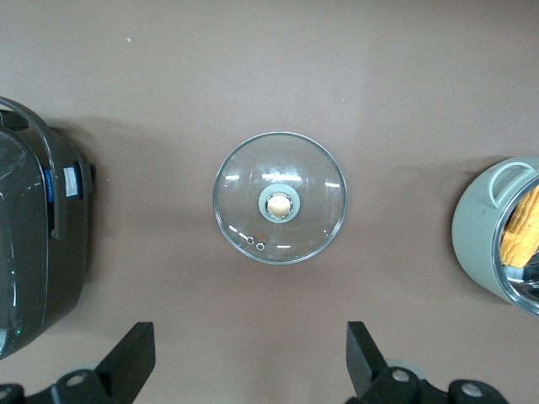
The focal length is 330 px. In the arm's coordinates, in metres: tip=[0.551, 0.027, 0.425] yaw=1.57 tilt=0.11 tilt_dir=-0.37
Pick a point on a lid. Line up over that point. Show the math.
Lid: at (280, 198)
Where the gripper would land: (275, 199)
Error right in the image ≈ 0.008 m
Error up in the image ≈ 0.002 m
Image right, in the arm's axes = (cos(yaw), sin(yaw)) = (cos(1.57), sin(1.57)) = (0.001, 1.000)
Image up, in the arm's axes = (-sin(yaw), cos(yaw)) = (-1.000, 0.001)
Move = error right × image right + error up × image up = 0.008 × (0.001, 1.000) + 0.002 × (-1.000, 0.001) = (-0.002, 0.008) m
New position = tip + move = (0.551, 0.027) + (-0.002, 0.008) = (0.549, 0.035) m
Length of the move = √((-0.002)² + 0.008²) = 0.008 m
Already lined up (within 0.02 m)? 0.008 < 0.02, so yes
